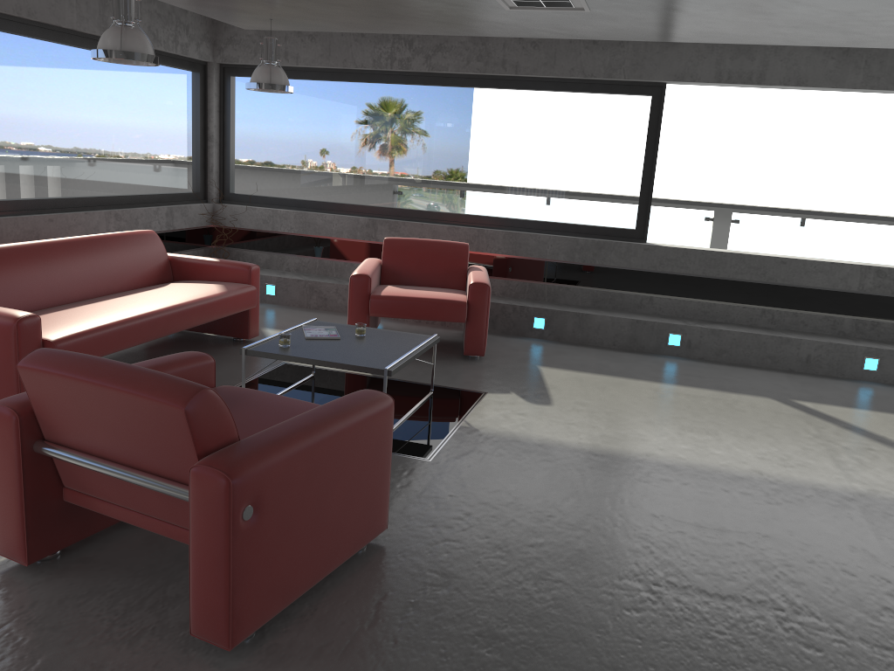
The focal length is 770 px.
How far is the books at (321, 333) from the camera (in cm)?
528.2
